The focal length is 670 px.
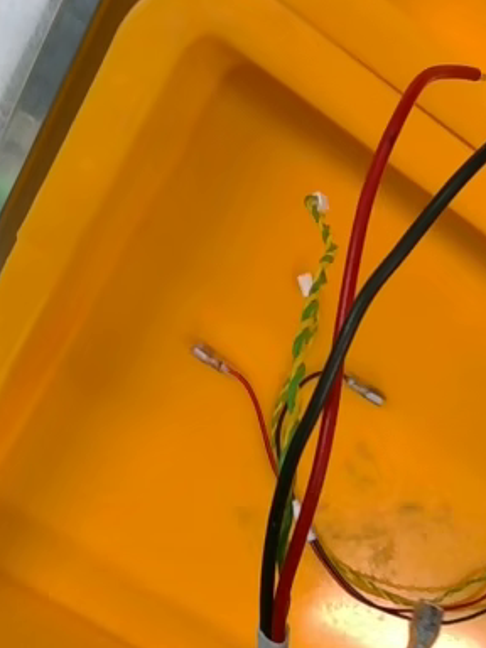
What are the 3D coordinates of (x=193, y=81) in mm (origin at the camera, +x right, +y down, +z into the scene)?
(-15, -73, 207)

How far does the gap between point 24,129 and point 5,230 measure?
5.4cm

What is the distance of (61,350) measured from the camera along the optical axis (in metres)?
0.28

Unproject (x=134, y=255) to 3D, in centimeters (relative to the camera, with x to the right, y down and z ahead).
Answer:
(-4.2, -2.6, 26.5)

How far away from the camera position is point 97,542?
12.50 inches

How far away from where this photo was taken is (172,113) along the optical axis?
0.21 m

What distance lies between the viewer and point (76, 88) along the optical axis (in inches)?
9.73

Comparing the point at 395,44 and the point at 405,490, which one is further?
the point at 405,490

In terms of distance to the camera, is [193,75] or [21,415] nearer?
[193,75]

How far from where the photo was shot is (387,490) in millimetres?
286

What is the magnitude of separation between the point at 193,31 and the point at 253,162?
0.08 m

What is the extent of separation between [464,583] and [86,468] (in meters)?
0.18

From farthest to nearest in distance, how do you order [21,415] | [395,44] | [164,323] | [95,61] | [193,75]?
[21,415] → [164,323] → [95,61] → [193,75] → [395,44]

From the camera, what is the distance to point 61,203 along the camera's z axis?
0.640ft

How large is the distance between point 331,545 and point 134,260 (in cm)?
15.5

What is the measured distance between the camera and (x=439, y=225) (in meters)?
0.24

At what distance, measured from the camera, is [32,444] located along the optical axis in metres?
0.30

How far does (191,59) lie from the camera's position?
0.18 meters

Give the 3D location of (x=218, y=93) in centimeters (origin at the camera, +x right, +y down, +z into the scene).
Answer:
(-0.8, -8.0, 24.0)

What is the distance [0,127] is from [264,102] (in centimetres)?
9.6

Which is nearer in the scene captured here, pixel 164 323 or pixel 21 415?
pixel 164 323

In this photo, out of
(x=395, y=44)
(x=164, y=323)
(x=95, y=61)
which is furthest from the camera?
(x=164, y=323)

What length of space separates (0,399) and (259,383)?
10.1cm
